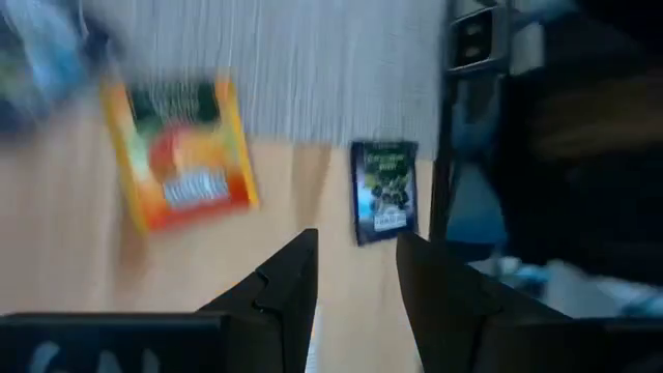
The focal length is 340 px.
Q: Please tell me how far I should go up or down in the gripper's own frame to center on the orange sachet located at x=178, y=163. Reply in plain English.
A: For the arm to point straight at the orange sachet located at x=178, y=163, its up/down shift in the gripper's own frame is 0.9 cm up.
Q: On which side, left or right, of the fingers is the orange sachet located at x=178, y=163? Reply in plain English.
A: To bring the tool in line with the orange sachet located at x=178, y=163, nudge it left.
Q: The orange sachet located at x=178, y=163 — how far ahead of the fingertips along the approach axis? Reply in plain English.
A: In the gripper's forward direction, the gap from the tips to the orange sachet located at x=178, y=163 measures 7.0 cm.
